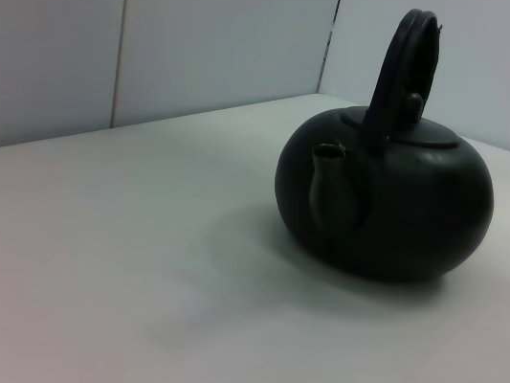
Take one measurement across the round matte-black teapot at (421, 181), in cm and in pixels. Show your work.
True span ≈ 11.4 cm
Endpoints: (344, 108), (482, 239)
Span in the image = √((482 - 344)² + (239 - 108)²) = 190 px
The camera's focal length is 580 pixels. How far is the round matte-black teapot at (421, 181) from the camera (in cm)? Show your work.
Depth = focal length · true span / span in the image = 580 · 11.4 / 190 = 34.8 cm
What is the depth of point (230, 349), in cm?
27.2
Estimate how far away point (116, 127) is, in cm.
54.2
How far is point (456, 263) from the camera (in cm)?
35.3
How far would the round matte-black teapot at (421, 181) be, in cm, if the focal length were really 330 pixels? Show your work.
Depth = focal length · true span / span in the image = 330 · 11.4 / 190 = 19.8 cm
